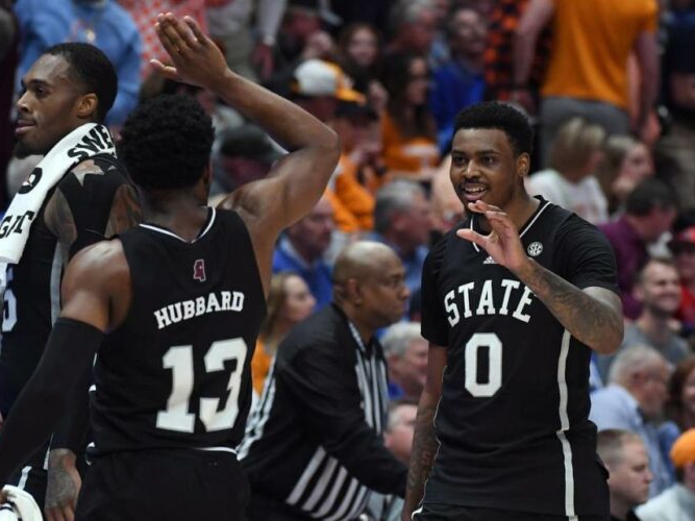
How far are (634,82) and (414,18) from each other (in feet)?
8.14

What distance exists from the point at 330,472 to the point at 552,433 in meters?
3.83

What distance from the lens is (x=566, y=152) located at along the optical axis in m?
22.4

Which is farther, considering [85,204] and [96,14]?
[96,14]

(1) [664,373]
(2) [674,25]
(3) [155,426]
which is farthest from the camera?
(2) [674,25]

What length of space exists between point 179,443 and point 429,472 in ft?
5.49

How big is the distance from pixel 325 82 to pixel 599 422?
498cm

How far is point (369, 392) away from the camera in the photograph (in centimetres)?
1366

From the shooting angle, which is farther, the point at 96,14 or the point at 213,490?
the point at 96,14

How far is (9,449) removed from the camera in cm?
854

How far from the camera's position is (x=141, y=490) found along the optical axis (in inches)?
353

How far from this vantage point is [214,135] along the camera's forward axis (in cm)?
922

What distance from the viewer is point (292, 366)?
13343 millimetres

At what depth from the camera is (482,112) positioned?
1005 cm

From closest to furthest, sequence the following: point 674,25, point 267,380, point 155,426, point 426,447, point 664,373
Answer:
1. point 155,426
2. point 426,447
3. point 267,380
4. point 664,373
5. point 674,25

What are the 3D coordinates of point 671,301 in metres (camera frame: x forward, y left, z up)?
(19.79, -1.97, -0.25)

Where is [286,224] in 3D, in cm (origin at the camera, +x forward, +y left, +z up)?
(948, 18, 10)

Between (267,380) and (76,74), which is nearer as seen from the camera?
(76,74)

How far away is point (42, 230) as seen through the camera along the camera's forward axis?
9.99m

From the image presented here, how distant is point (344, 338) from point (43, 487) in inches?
143

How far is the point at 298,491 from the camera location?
44.2 ft

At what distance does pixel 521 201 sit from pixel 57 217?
1.43 m

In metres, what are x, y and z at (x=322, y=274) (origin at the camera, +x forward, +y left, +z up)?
(19.64, 0.15, -0.08)
